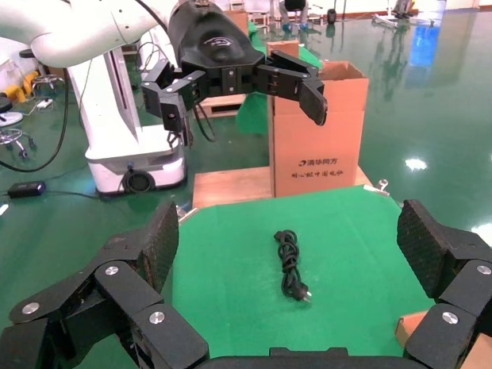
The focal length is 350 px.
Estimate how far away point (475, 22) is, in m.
5.30
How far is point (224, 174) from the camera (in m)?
2.45
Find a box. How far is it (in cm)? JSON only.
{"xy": [313, 150], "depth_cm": 168.6}
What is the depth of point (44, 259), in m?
1.96
